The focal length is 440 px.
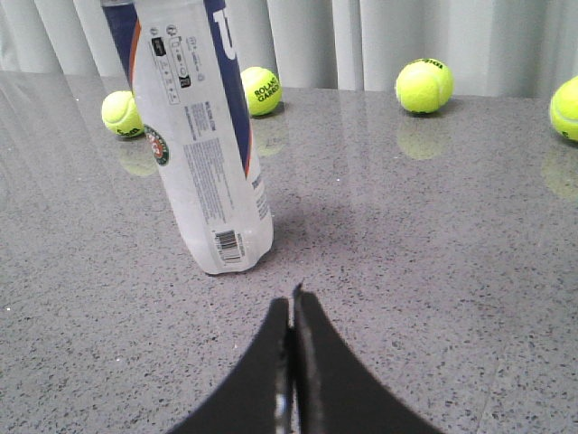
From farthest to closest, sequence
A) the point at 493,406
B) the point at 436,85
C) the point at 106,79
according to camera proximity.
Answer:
the point at 106,79 > the point at 436,85 > the point at 493,406

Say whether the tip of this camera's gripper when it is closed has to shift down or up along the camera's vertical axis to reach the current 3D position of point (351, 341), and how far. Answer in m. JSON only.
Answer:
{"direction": "down", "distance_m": 0.053}

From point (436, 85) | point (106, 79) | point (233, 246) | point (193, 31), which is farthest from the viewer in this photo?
point (106, 79)

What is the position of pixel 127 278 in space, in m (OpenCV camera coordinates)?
(-0.131, 0.060, 0.370)

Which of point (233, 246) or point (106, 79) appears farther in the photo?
point (106, 79)

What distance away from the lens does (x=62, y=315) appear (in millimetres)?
343

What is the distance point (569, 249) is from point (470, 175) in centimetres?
12.4

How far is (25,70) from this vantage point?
1.16 m

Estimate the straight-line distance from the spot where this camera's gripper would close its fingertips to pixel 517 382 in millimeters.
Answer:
185

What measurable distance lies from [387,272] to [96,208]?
0.33m

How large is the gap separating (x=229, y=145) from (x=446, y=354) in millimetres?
186

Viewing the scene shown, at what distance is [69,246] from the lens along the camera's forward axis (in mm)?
426

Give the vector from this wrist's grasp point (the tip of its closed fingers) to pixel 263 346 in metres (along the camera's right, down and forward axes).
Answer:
(-0.007, -0.005, -0.030)

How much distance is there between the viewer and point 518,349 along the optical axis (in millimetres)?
258

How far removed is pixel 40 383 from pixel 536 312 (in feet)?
1.04

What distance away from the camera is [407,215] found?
38.7 centimetres

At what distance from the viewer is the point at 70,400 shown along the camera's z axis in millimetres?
275

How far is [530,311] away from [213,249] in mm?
217

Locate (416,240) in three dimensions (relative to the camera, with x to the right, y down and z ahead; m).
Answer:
(0.104, 0.027, 0.355)

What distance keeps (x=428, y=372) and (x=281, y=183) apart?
0.864ft

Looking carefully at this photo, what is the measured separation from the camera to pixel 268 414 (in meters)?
0.07

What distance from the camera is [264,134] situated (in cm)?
59.9

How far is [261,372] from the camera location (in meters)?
0.08

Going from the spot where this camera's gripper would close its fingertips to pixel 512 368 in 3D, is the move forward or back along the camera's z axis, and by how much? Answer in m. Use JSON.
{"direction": "forward", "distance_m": 0.132}

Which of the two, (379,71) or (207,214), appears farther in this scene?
(379,71)

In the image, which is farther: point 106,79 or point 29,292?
point 106,79

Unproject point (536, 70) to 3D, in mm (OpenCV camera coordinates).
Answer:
(313, -171, 563)
